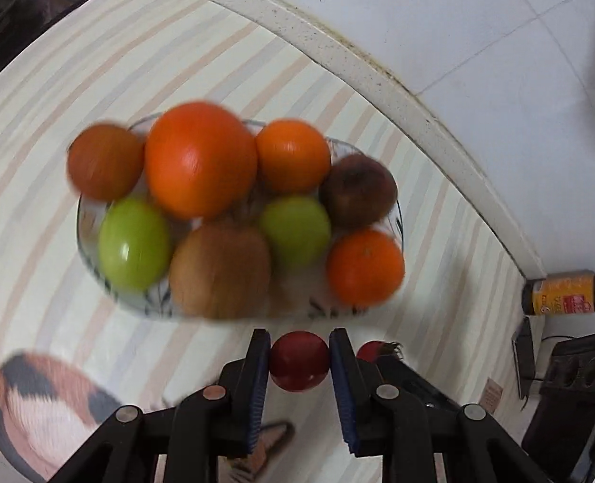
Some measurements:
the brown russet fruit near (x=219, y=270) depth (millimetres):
155
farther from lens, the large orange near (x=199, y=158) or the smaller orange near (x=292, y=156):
smaller orange
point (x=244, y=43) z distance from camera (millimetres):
274
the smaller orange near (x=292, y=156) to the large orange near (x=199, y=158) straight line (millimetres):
68
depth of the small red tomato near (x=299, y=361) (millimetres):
110
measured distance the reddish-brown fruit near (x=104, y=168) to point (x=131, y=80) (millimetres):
146
